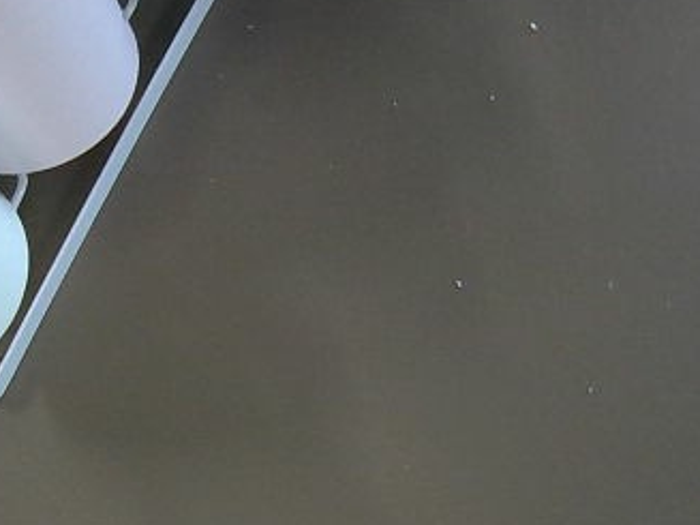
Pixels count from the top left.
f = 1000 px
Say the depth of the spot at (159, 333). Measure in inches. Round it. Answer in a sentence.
In this image, the depth of the spot at (159, 333) is roughly 16in.
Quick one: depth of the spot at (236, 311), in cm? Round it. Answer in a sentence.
From the lens, the spot at (236, 311) is about 40cm away.
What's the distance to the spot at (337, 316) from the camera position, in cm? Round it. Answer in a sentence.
Seen from the camera, the spot at (337, 316) lies at a depth of 40cm.
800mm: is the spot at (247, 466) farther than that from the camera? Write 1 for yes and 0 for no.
0
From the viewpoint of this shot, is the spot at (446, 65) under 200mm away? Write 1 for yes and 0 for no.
0
